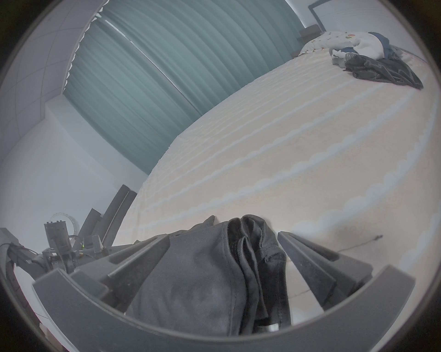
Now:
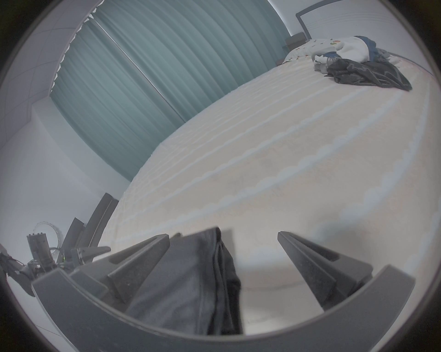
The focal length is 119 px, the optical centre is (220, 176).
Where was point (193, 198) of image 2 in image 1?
[225, 183]
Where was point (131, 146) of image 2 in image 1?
[148, 140]
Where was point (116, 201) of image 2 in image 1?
[134, 192]
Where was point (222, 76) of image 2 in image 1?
[238, 69]
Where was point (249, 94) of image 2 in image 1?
[269, 86]
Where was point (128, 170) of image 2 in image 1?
[146, 163]
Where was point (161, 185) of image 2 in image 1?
[186, 174]
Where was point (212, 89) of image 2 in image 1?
[229, 82]
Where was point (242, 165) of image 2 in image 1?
[274, 152]
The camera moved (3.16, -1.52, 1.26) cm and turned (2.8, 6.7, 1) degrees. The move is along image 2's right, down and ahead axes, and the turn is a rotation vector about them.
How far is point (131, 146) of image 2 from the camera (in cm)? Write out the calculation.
In image 1: (148, 140)
Lens distortion: too large to triangulate
Estimated depth ≈ 154.1 cm
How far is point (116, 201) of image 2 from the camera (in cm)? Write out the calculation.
In image 1: (134, 192)
Lens distortion: too large to triangulate
Estimated depth ≈ 162.8 cm
